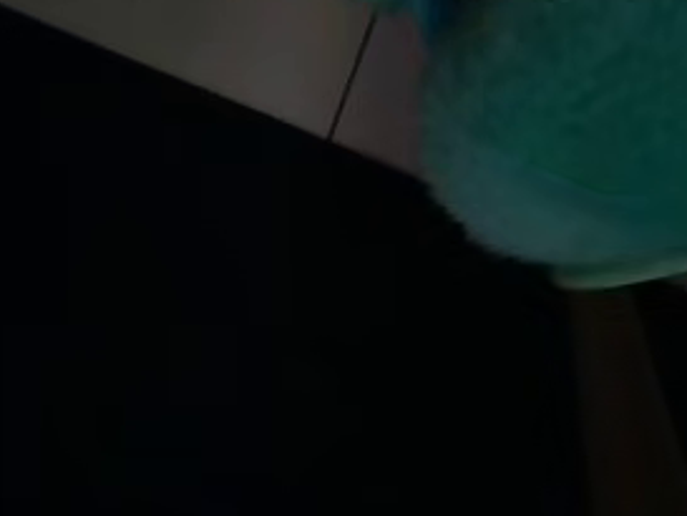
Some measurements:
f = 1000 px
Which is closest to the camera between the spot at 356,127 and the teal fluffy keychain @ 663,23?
That's the teal fluffy keychain @ 663,23.

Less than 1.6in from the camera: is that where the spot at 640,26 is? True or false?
False.

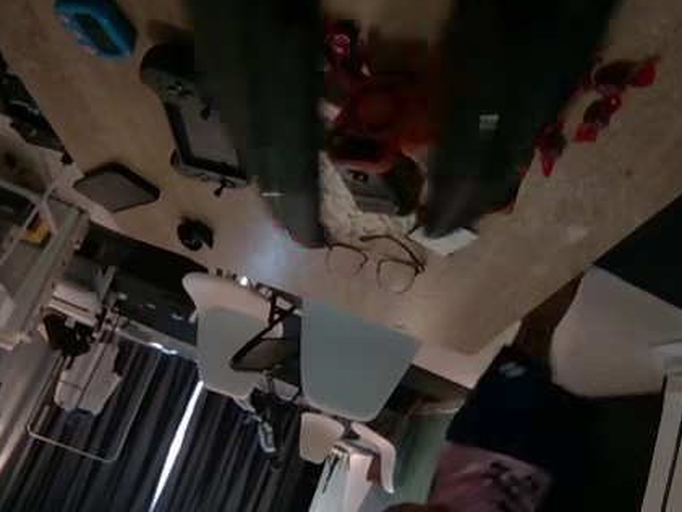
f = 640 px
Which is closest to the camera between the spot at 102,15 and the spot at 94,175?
That's the spot at 102,15.

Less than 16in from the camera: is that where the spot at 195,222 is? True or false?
False.

